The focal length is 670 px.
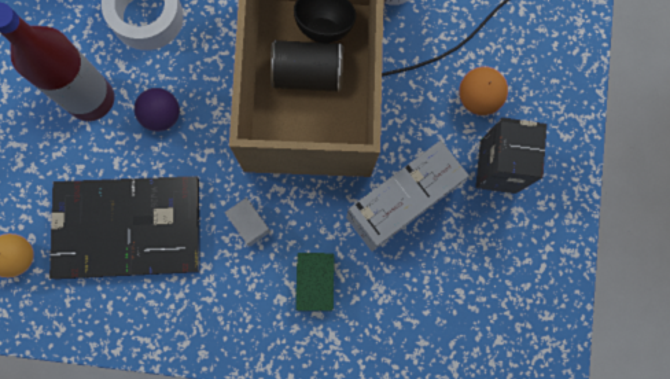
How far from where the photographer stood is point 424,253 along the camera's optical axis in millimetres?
1036

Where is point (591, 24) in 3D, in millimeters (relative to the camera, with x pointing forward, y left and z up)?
(1111, -439, 283)

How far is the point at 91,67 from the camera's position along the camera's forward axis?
96.7 cm

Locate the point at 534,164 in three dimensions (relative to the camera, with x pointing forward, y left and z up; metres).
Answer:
(0.927, -0.284, 0.036)

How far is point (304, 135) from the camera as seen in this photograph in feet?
3.488

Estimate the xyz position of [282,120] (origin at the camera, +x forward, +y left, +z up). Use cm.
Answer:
(106.7, 8.2, 11.0)

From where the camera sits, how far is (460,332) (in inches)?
39.98

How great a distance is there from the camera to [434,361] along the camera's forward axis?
1.007 m

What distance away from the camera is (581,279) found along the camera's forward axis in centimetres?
103.4

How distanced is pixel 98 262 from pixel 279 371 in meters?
0.312

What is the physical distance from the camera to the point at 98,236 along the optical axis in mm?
1013

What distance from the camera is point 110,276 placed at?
3.351ft

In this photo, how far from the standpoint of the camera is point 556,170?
1.064m
